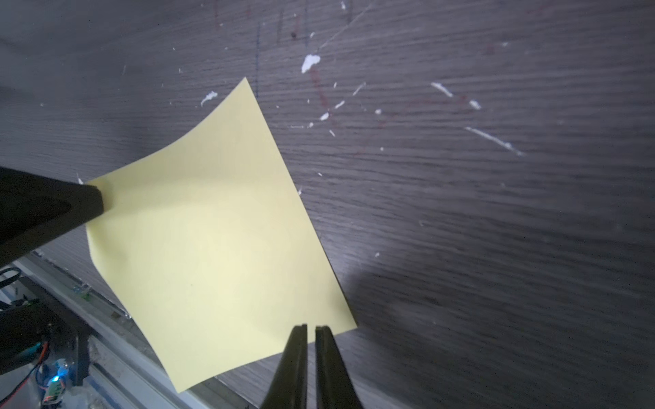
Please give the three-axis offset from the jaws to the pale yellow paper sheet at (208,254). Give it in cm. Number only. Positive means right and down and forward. -6.6, -0.2, 4.8
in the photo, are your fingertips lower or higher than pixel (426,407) higher
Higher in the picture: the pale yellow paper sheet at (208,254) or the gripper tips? the pale yellow paper sheet at (208,254)
